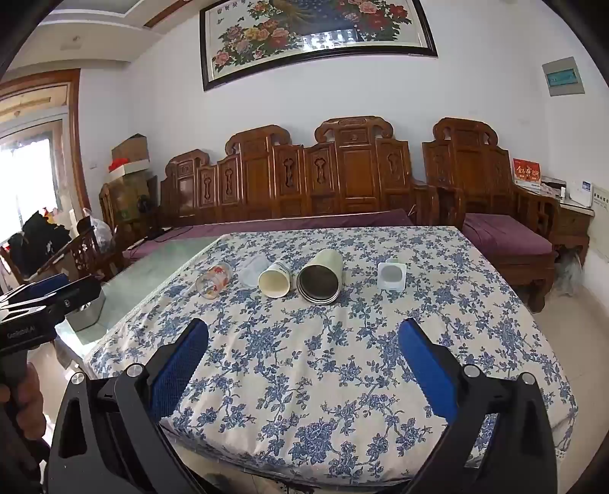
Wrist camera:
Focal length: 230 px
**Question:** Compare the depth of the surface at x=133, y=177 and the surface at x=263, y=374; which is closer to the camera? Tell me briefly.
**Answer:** Looks like the surface at x=263, y=374.

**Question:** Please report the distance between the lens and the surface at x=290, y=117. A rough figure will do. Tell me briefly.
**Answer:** 1.5 meters.

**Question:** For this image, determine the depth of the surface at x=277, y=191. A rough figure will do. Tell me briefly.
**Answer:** Depth: 1.6 meters.

